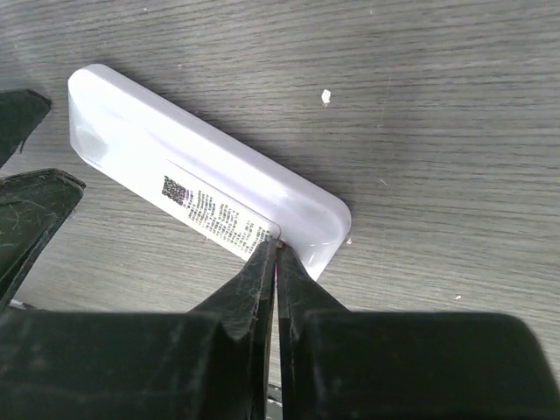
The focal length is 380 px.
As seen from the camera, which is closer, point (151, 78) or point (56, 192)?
point (56, 192)

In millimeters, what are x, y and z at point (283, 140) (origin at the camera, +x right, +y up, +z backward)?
(2, 27, -149)

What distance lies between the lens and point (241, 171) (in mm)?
146

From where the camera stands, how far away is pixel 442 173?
13.0 cm

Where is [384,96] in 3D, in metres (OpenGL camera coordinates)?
(0.035, 0.037, -0.125)

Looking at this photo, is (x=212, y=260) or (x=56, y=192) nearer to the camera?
(x=56, y=192)

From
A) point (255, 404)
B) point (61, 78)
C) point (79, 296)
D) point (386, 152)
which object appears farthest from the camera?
point (79, 296)

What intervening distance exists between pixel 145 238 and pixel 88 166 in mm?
51

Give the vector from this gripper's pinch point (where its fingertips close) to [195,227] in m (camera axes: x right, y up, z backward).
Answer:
(-0.034, 0.010, -0.014)

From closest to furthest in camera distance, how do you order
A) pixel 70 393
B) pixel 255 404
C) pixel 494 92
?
pixel 70 393, pixel 255 404, pixel 494 92

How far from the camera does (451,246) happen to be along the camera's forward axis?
14.3 cm

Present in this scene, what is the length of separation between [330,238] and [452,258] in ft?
0.159

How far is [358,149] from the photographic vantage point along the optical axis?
0.454 ft

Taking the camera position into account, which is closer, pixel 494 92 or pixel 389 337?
pixel 389 337

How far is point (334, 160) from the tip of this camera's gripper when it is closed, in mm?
43

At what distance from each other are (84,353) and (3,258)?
13.2 cm

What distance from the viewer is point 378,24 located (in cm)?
11.4

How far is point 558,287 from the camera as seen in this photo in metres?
0.134

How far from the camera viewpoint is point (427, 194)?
0.448 ft

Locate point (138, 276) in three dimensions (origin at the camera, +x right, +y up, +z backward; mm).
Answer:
(-93, -43, -248)

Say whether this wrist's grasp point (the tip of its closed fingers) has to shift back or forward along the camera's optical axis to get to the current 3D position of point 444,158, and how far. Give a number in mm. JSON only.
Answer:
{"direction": "back", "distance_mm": 22}

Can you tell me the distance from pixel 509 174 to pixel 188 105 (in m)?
0.124

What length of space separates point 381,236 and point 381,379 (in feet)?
0.418

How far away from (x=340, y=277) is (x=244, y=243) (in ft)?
0.163

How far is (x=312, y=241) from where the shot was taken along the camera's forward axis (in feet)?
0.482

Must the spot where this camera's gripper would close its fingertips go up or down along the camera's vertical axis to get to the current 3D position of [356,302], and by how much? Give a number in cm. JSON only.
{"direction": "down", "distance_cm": 2.6}

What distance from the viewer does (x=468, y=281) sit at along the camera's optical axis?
0.148 meters
